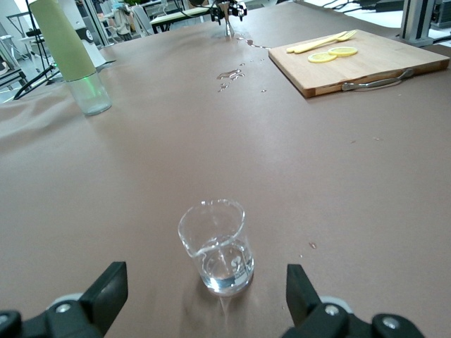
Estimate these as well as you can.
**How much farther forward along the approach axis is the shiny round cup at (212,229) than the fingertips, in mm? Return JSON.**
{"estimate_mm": 98}

